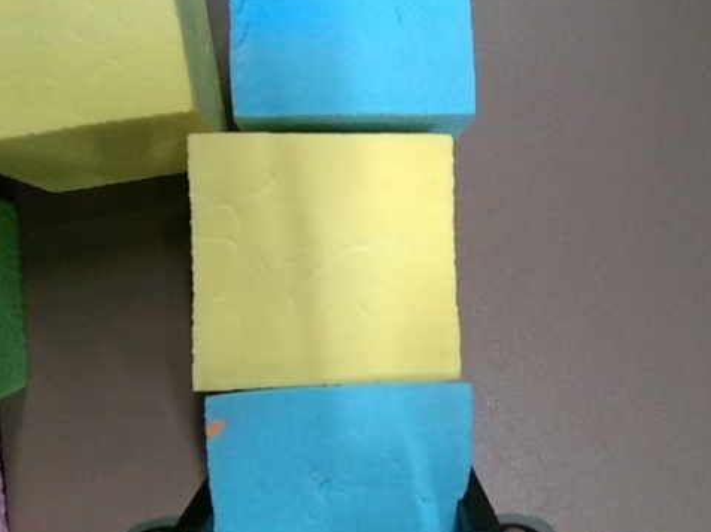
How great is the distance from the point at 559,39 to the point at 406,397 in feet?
0.483

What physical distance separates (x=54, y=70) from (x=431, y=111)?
0.087 m

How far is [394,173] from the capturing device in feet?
0.450

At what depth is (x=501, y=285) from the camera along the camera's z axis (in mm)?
200

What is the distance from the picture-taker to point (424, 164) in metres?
0.138

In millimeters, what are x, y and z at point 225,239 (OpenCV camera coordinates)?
(-30, -6, 134)

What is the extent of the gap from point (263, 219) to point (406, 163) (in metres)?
0.036

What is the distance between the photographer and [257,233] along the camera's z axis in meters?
0.134

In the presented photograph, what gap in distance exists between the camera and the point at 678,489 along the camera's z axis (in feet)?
0.656

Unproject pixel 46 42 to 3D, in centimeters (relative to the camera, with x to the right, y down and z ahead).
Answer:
(-7.0, -5.1, 13.3)

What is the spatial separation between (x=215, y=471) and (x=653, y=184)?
17.6cm

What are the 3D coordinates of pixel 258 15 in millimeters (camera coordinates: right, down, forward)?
(-23, -60, 138)

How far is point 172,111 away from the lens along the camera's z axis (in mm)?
135

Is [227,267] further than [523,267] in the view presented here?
No

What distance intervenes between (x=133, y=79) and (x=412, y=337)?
8.8cm

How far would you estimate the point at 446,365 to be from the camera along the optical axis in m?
0.135

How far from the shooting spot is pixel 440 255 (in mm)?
137

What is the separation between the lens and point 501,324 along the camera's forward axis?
19.9cm

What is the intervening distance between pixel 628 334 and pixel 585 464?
0.048 m

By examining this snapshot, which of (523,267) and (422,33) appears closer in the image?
(422,33)
